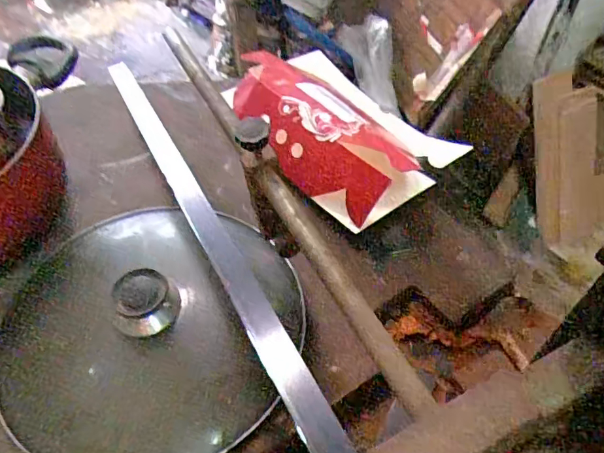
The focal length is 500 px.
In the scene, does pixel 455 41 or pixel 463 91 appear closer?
pixel 455 41

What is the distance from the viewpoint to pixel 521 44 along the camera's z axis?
1265mm

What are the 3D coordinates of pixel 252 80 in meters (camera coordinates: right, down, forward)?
(-0.056, -0.167, 0.569)

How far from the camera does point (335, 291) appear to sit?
31.2cm

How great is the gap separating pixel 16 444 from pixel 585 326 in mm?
383

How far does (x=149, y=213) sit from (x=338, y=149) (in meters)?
0.204

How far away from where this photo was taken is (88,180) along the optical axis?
1.803 feet

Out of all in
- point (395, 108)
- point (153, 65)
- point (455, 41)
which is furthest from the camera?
point (153, 65)

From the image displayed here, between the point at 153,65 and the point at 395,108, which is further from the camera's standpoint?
the point at 153,65

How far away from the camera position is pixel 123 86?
65.7 cm

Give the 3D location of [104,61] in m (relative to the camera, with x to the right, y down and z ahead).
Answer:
(-0.988, -0.825, 2.486)

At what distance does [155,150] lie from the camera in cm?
54.2

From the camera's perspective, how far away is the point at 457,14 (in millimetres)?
1203

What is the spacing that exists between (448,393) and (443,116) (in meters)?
1.104

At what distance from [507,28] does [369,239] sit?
87.4 centimetres

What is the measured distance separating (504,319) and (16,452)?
1.325 feet

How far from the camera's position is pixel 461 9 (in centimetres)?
119.5

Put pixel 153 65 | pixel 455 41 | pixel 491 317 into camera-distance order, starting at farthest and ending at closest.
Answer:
pixel 153 65
pixel 455 41
pixel 491 317

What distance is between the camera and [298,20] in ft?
4.475

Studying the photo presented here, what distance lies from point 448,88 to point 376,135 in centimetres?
86.6

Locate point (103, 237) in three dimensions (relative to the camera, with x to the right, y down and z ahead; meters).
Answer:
(-0.200, 0.011, 0.503)

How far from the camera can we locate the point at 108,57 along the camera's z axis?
2.516 m

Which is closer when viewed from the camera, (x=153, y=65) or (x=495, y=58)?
(x=495, y=58)
